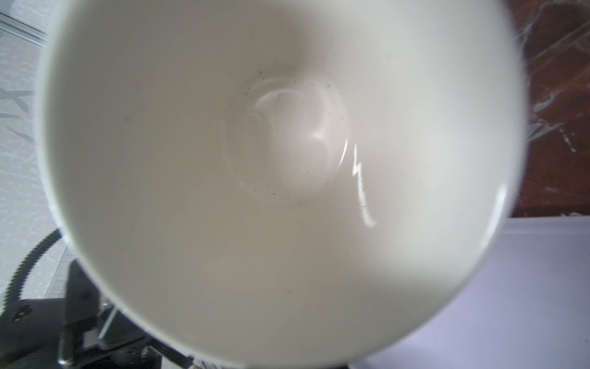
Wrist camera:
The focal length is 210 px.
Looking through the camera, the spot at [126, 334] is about 125 mm away.
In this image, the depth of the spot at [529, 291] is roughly 152 mm.
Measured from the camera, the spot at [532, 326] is 148 mm away.
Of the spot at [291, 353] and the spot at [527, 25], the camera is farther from the spot at [527, 25].
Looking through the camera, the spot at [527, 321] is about 150 mm away.
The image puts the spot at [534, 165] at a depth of 168 mm.
